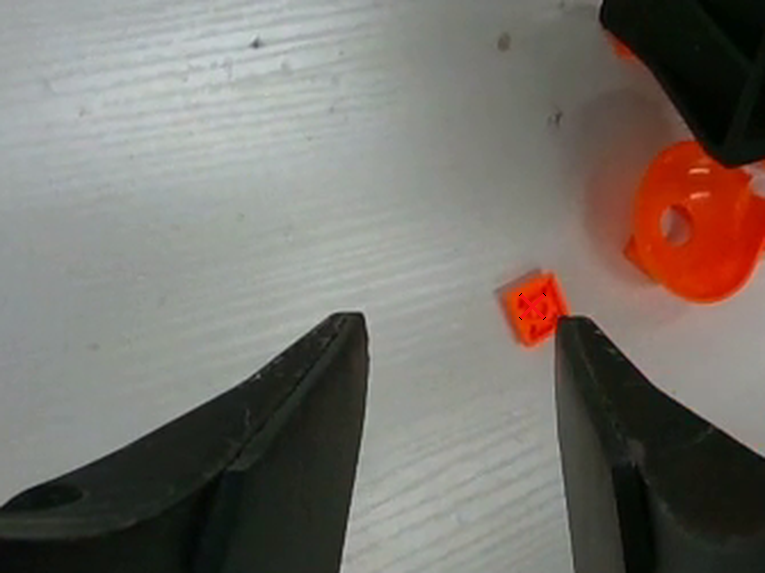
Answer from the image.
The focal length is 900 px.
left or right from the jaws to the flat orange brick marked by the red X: right
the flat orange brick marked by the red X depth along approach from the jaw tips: 59 mm
